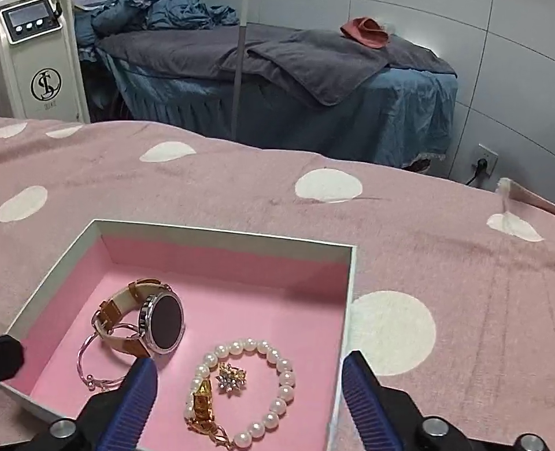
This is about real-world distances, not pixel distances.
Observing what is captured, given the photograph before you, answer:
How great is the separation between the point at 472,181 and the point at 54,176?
1279 millimetres

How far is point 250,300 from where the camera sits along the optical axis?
24.4 centimetres

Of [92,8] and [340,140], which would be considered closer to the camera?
[340,140]

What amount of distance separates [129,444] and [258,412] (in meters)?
0.115

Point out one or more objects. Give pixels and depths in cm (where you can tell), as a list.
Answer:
- small star ornament [232, 374]: 19.1 cm
- tan-strapped watch [148, 320]: 19.1 cm
- massage bed [281, 91]: 77.1 cm
- pearl bracelet [272, 400]
- machine [32, 45]: 97.4 cm
- gold heart charm [202, 408]: 17.2 cm

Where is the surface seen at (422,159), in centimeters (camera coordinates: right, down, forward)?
(41.7, -19.7, 95.0)

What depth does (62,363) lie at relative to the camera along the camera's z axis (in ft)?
0.647

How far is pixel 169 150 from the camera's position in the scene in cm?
42.1

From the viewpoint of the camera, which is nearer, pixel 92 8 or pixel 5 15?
pixel 5 15

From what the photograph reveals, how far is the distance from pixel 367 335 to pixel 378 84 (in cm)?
64.1

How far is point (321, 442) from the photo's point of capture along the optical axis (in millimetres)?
162

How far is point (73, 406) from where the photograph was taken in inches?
6.83

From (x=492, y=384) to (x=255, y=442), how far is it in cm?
14.9

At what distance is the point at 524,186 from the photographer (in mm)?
1013

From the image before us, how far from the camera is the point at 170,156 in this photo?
0.406 m

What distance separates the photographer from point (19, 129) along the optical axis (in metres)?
0.491

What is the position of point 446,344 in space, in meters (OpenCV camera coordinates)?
(0.112, 0.075, 0.205)
